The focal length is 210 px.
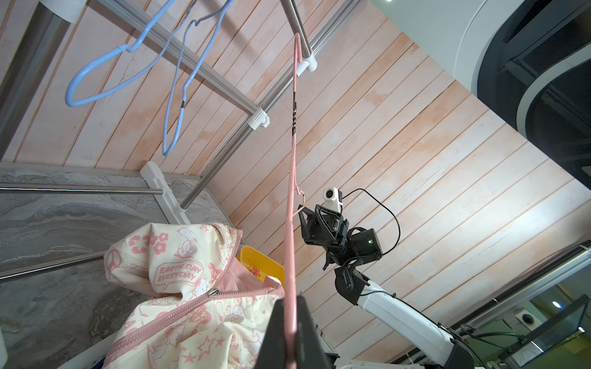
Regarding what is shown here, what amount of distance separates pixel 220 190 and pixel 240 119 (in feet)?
1.018

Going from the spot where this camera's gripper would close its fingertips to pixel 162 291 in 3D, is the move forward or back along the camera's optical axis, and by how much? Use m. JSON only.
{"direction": "forward", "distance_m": 0.191}

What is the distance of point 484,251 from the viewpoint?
666mm

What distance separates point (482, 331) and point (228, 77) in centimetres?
108.5

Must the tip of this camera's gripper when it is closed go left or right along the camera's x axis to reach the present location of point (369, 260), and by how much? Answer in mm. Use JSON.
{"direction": "right", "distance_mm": 189}

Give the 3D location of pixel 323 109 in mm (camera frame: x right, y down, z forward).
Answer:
(129, -294, 815)

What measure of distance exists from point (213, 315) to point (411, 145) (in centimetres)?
76.3

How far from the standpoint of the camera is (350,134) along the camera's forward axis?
2.601ft

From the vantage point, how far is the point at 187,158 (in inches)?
31.41

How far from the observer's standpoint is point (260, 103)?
846 mm

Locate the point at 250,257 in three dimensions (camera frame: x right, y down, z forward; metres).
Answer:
(-0.142, 0.230, 0.734)

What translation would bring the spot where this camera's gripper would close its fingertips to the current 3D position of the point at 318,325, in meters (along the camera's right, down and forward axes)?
(0.112, 0.464, 0.733)

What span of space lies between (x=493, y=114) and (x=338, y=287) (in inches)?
28.30

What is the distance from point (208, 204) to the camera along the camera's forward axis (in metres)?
0.810

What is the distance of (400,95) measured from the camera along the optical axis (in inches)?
29.19

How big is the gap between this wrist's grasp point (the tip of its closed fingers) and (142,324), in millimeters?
262

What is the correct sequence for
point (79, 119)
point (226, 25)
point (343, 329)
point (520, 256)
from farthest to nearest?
point (343, 329)
point (520, 256)
point (226, 25)
point (79, 119)

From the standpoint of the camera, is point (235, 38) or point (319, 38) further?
point (319, 38)

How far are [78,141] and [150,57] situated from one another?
25.5 cm

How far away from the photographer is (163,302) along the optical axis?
0.267 meters

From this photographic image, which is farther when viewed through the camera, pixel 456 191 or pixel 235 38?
pixel 456 191

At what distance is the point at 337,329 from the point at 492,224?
2.073ft

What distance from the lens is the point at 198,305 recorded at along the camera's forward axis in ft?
1.026

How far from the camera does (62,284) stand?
348 millimetres

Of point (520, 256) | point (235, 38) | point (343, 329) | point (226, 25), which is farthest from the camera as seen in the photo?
point (343, 329)

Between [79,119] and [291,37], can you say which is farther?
[291,37]

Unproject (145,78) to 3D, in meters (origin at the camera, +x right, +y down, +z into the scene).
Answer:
(-0.350, -0.249, 0.499)
